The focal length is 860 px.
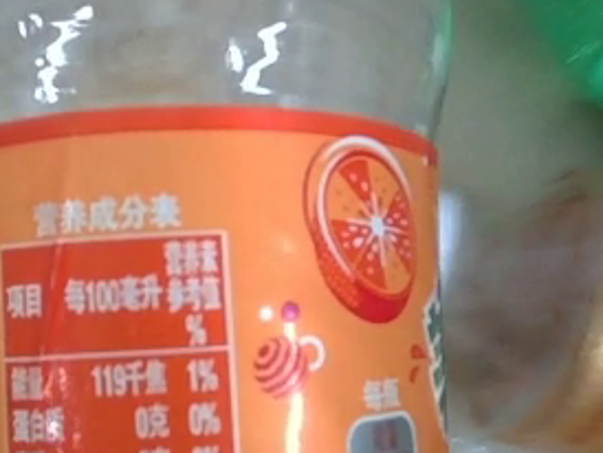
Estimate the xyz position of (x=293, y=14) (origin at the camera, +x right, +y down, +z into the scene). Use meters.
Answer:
(-0.001, -0.018, 0.076)

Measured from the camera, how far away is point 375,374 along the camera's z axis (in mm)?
66

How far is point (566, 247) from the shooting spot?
0.542ft

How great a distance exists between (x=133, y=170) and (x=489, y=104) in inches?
6.83

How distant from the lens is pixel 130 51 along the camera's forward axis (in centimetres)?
6.9

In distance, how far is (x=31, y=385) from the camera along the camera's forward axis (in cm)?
5.8

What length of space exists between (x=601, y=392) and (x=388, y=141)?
0.10 metres

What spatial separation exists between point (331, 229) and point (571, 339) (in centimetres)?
10.6

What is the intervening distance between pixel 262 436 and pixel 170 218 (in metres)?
0.02

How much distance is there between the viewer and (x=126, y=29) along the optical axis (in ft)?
0.23

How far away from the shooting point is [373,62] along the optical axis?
0.08m

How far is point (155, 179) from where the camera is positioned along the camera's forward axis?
0.06 metres

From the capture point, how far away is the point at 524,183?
21.9cm

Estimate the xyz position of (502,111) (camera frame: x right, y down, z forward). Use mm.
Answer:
(49, -28, 222)

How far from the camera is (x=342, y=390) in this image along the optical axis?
64 mm

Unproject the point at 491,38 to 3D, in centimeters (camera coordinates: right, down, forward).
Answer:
(4.7, -4.7, 22.6)

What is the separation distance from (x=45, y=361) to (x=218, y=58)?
2.8 centimetres
